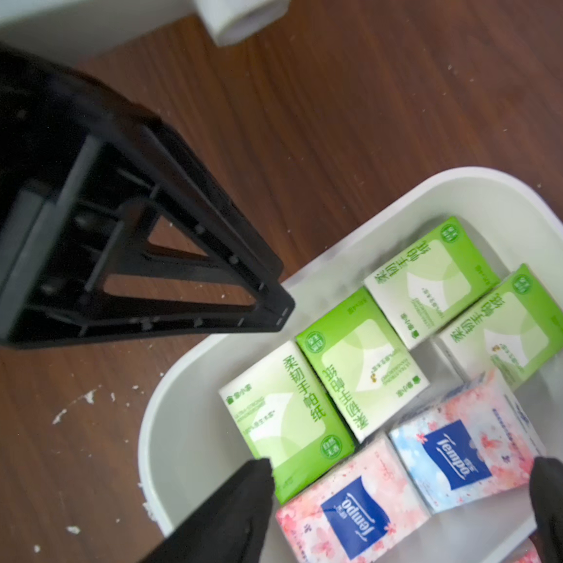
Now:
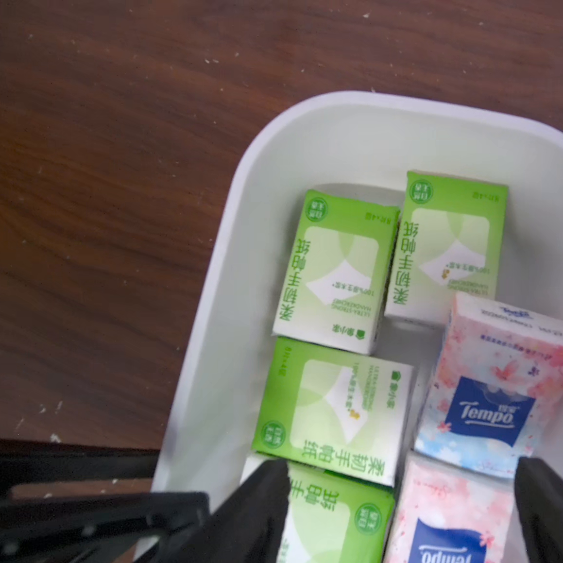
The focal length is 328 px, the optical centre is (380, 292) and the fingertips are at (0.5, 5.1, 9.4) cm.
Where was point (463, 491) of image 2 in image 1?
[400, 487]
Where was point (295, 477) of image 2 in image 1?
[307, 380]
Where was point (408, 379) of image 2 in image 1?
[421, 389]
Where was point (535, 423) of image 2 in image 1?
[478, 489]
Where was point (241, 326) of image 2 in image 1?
[350, 263]
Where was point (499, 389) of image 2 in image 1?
[476, 449]
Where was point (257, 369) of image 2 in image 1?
[334, 295]
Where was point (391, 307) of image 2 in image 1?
[446, 336]
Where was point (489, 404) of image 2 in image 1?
[461, 451]
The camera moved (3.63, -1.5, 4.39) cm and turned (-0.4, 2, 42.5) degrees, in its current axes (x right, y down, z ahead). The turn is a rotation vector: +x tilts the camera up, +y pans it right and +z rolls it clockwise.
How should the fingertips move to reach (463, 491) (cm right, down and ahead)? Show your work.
Match in image 1: (400, 487)
Lens distortion: small
With the camera's turn undone = (400, 487) rotated by (0.4, -2, -42.5) degrees = (514, 423)
Parallax in y = 423 - 491 = -68 px
Pixels from centre = 423 - 292 = 131 px
Depth = (focal length * move down - pixels from centre * move ahead) / parallax = (328 * (-1.5) - 131 * 4.39) / (-68) = (-492 - 575.09) / (-68) = -1067.09 / (-68) = 15.7 cm
Right of the camera: about 3.9 cm
Down from the camera: about 8.9 cm
From the fingertips = (right, down, depth) - fingertips = (3.9, 8.9, 15.7) - (0.5, 5.1, 9.4) = (3.4, 3.8, 6.3) cm
Between the fingers? no
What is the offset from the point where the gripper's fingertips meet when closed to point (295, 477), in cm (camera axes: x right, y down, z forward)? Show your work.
Match in image 1: (307, 380)
Lens distortion: small
With the camera's turn undone = (307, 380) rotated by (0.4, -2, -42.5) degrees = (374, 408)
Parallax in x = 374 - 295 = 79 px
Pixels from centre = 374 - 380 = -6 px
Depth = (focal length * move right - pixels from centre * move ahead) / parallax = (328 * 3.63 - (-6) * 4.39) / 79 = (1190.64 - (-26.34)) / 79 = 1216.98 / 79 = 15.4 cm
Right of the camera: about -4.1 cm
Down from the camera: about 8.1 cm
From the fingertips = (right, down, depth) - fingertips = (-4.1, 8.1, 15.4) - (0.5, 5.1, 9.4) = (-4.6, 3.0, 6.0) cm
Between the fingers? no
